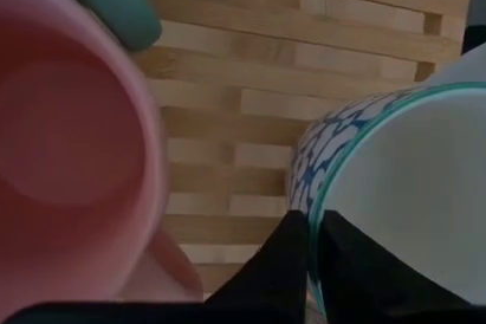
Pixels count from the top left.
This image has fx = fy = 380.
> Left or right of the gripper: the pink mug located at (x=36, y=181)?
Going by the photo, left.
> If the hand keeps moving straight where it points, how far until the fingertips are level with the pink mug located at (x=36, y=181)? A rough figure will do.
Estimated 2 inches.
